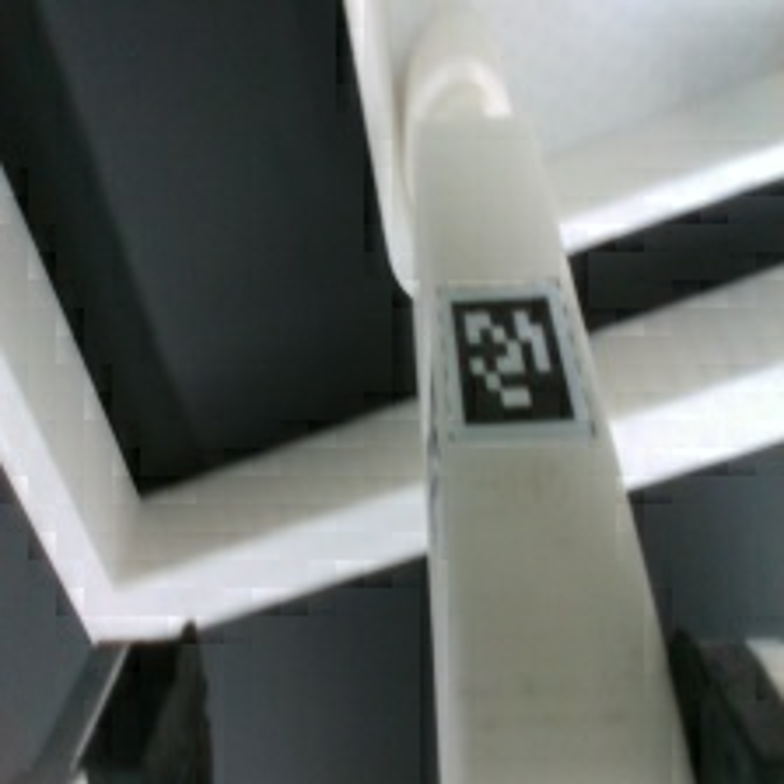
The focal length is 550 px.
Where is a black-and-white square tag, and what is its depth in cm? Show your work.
Pixel: (512, 362)
Edges: (454, 367), (572, 355)
Span in the image = sqrt((572 - 454)**2 + (367 - 355)**2) = 119 px
True span ~ 2.4 cm
Depth = focal length * true span / span in the image = 550 * 2.4 / 119 = 11.1 cm
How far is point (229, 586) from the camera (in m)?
0.232
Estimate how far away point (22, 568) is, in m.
0.277
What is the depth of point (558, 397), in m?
0.105
